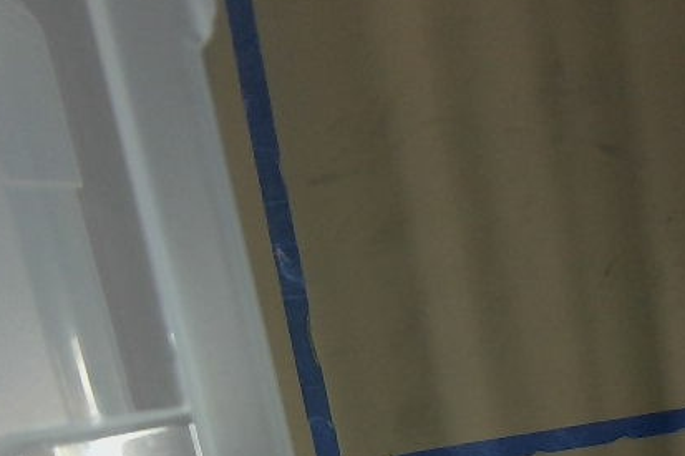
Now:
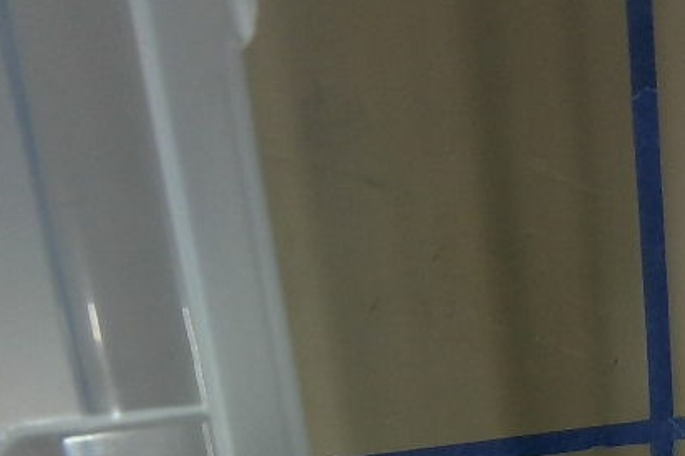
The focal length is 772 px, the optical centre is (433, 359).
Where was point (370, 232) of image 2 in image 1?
[604, 197]
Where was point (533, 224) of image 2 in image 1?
out of view
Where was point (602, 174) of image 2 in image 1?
out of view
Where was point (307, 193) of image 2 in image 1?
[543, 160]
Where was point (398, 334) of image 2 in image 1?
[630, 298]
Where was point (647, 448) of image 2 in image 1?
out of view
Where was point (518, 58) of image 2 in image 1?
out of view
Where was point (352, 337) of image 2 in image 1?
[584, 303]
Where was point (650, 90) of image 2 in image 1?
out of view
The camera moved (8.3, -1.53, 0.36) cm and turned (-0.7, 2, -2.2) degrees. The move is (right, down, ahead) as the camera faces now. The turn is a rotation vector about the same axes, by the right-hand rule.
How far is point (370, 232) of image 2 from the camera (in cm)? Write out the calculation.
Same point in image 1: (604, 197)
Lens distortion: small
Without the rotation = (604, 197) rotated by (0.7, -2, 2.2) degrees = (583, 194)
Parallax in x = 583 - 370 = 213 px
Pixels from centre = 583 - 433 = 150 px
Depth = (focal length * move right - pixels from centre * move ahead) / parallax = (772 * 8.3 - 150 * 0.36) / 213 = (6407.6 - 54) / 213 = 6353.6 / 213 = 29.8 cm
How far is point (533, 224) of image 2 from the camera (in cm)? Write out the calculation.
Same point in image 1: out of view, so can't triangulate
Depth ~ 30.2 cm
